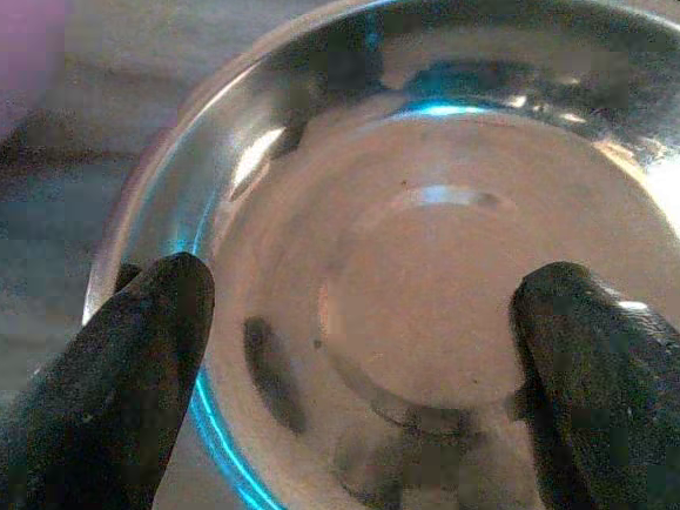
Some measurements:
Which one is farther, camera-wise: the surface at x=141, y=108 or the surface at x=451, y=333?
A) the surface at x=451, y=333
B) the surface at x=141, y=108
B)
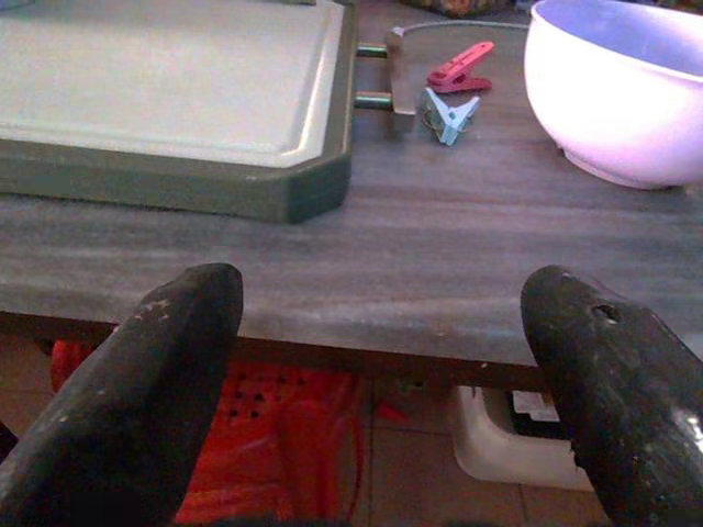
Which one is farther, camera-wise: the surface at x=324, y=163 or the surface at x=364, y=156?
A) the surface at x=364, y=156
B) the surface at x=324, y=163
A)
